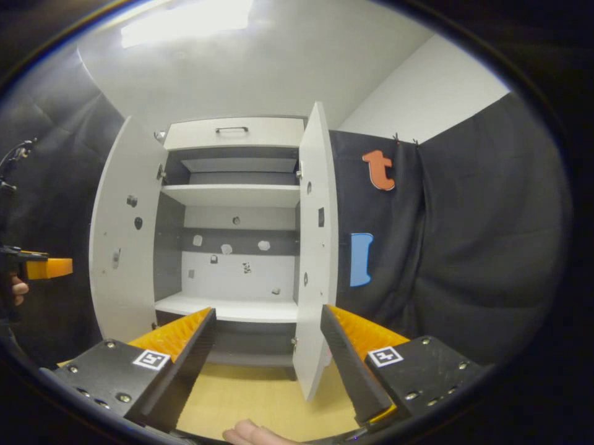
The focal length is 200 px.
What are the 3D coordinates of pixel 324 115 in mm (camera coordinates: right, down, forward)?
(71, -269, 384)

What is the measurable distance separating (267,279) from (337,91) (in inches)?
94.92

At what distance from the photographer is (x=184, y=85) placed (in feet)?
4.67

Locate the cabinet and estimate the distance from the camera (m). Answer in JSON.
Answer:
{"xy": [235, 133], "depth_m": 0.619}

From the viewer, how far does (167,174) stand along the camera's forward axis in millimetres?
598

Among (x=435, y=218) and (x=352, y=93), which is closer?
(x=435, y=218)

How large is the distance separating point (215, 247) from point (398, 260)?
94.8 cm

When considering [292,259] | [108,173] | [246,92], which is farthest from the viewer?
[246,92]

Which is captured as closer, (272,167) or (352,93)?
(272,167)

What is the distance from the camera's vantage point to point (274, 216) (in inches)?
35.06

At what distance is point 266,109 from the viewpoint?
2.17m

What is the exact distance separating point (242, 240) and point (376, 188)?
0.79 meters

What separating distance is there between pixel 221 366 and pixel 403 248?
43.00 inches

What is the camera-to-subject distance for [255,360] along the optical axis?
548mm

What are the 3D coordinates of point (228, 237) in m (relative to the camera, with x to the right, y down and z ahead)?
(-0.304, 0.077, 0.846)

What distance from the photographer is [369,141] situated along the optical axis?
1.12m

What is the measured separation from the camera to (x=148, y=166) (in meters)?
0.46

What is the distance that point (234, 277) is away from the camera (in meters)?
0.82
